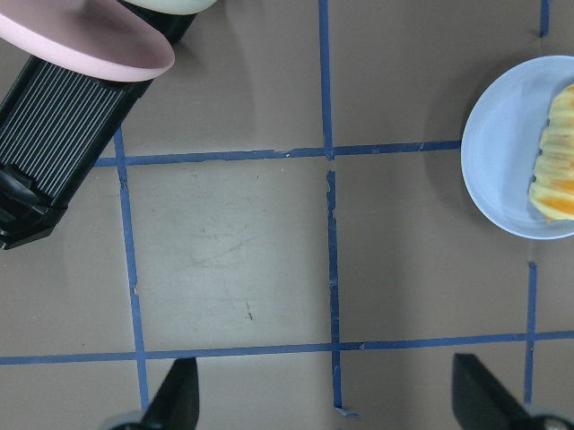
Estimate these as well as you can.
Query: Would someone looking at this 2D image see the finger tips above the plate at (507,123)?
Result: No.
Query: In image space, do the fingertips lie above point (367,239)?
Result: No.
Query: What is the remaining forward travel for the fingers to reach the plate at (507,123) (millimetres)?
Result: The axial distance from the jaws to the plate at (507,123) is 332 mm.
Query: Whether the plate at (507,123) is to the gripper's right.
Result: yes
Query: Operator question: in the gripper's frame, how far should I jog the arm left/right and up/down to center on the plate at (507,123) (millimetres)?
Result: The alignment correction needed for the plate at (507,123) in the tool frame is 233 mm to the right and 128 mm up.
